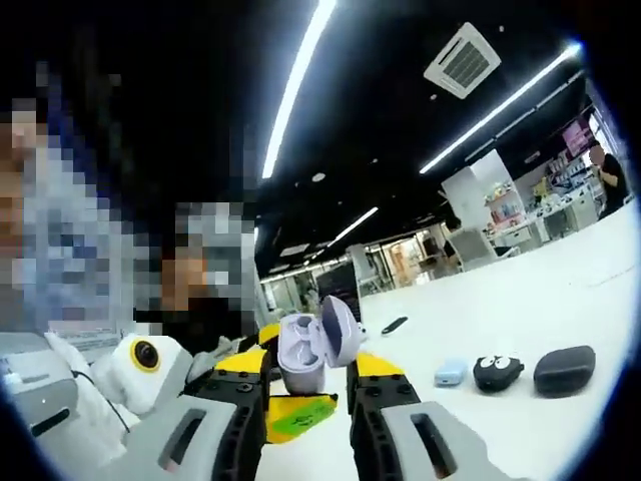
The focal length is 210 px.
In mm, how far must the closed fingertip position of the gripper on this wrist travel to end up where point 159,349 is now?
141

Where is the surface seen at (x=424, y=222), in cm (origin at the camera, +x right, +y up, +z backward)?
(283.6, 78.2, -479.5)

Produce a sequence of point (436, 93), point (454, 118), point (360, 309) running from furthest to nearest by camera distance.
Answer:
point (454, 118) → point (436, 93) → point (360, 309)

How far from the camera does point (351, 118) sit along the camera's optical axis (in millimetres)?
2138

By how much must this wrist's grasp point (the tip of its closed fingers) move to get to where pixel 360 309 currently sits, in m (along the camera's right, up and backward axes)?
(0.146, -0.127, -0.541)

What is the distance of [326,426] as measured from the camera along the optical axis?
225 mm

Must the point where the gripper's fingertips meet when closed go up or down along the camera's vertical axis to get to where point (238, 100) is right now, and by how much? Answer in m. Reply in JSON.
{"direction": "up", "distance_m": 1.513}

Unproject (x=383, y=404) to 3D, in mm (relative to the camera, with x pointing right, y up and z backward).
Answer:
(26, -54, -59)

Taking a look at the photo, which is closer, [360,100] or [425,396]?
[425,396]

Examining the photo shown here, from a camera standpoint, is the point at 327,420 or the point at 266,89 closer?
the point at 327,420

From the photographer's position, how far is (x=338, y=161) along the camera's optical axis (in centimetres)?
298.8

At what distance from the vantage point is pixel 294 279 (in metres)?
5.228

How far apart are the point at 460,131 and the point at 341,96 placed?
231.8cm

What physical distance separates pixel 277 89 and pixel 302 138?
2.811 feet

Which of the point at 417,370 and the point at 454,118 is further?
the point at 454,118

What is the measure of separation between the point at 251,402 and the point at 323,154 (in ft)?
10.008

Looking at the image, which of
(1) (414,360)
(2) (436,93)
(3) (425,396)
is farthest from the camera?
(2) (436,93)

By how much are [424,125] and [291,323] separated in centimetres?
337.1

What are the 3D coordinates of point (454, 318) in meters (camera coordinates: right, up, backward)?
(0.368, -0.167, -0.440)

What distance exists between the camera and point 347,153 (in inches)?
111.69

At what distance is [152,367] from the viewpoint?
4.45 inches

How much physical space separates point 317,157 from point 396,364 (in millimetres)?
2910

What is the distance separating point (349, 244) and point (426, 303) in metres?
4.489

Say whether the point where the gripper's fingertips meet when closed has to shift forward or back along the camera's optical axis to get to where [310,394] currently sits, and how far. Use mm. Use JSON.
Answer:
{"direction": "back", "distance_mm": 35}

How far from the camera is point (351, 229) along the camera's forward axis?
17.051 ft

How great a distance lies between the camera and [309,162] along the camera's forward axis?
2870 mm

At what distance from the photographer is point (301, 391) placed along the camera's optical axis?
0.093 m
